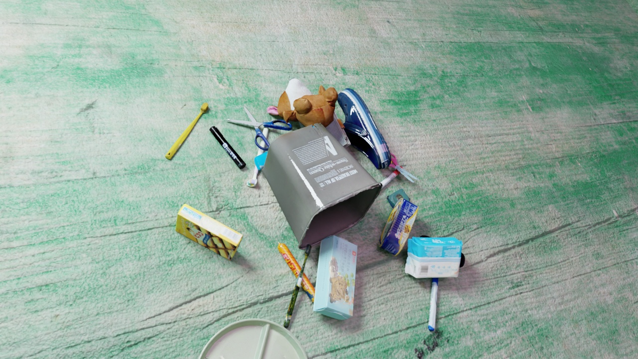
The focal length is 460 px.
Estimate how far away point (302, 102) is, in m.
1.098
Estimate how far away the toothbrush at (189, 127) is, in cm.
111.9
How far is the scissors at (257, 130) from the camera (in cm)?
117.5
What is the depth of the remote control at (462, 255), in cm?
117.3
